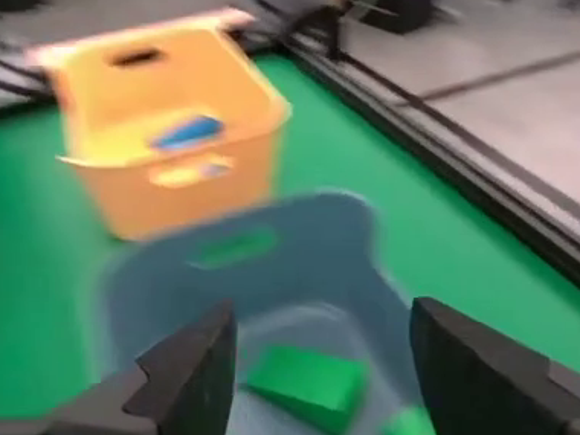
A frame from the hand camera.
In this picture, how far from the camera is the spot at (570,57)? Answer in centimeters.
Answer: Estimated at 239.7 centimeters.
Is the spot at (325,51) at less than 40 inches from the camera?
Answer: Yes.
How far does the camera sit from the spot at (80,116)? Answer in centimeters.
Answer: Approximately 37.7 centimeters.
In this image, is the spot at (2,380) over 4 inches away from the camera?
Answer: Yes.
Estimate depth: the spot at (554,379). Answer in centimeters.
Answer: It's 6.7 centimeters away.
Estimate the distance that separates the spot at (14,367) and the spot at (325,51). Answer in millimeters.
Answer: It's about 439 millimeters.
